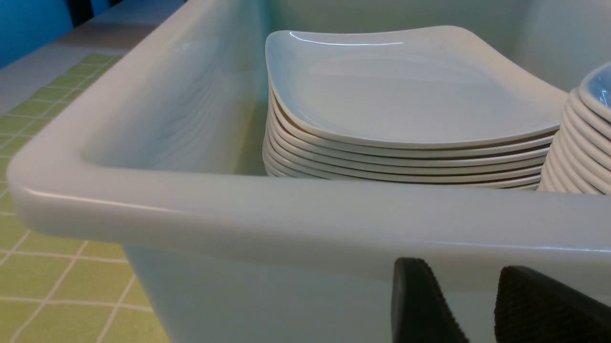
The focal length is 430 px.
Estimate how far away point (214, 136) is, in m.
0.32
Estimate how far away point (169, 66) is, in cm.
24.9
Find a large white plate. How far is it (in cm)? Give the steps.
Location: (412, 88)
Edges: (274, 92), (548, 84)
Apparent size = sqrt((548 - 274)**2 + (92 - 84)**2) = 274 px
Actual size ~ 22.1 cm
Distance = focal length * actual size / apparent size = 430 * 22.1 / 274 = 34.7 cm
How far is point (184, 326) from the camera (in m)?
0.21
